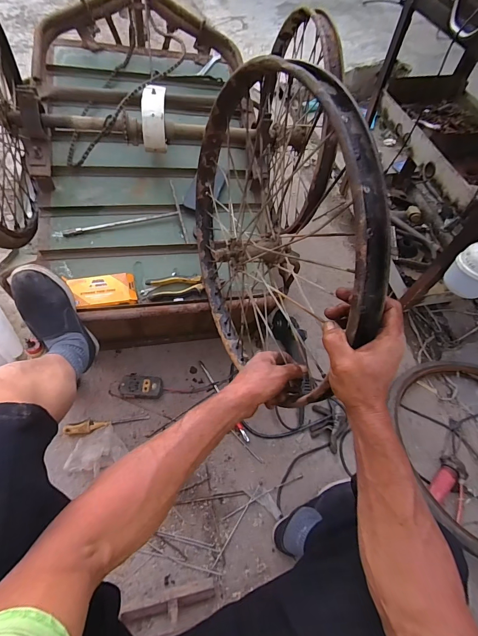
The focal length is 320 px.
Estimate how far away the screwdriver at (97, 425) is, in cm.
86.5
